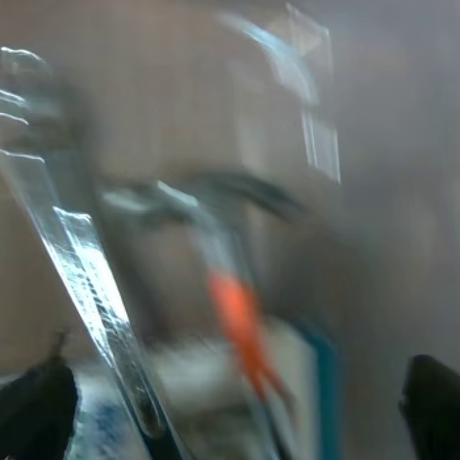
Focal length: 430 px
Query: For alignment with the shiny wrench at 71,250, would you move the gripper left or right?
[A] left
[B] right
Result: [A]
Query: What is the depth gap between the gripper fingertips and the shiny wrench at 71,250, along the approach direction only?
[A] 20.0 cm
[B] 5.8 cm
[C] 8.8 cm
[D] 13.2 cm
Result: [B]
